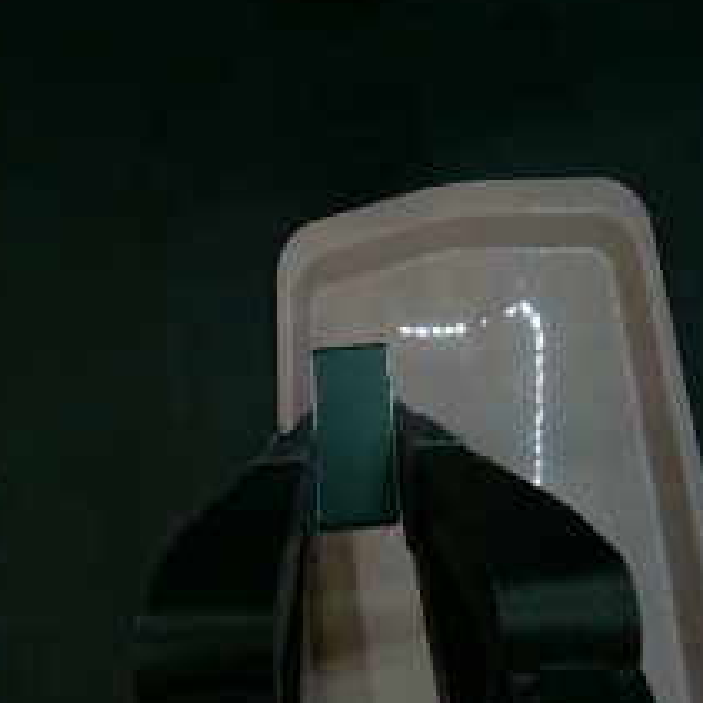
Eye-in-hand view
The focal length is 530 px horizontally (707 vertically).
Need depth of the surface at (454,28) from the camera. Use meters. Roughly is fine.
0.24

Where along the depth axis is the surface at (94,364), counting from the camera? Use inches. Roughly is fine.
9

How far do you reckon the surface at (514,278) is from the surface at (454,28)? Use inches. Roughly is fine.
4

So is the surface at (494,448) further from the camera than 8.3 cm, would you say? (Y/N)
Y

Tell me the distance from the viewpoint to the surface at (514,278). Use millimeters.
210

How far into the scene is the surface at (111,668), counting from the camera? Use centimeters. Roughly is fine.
20

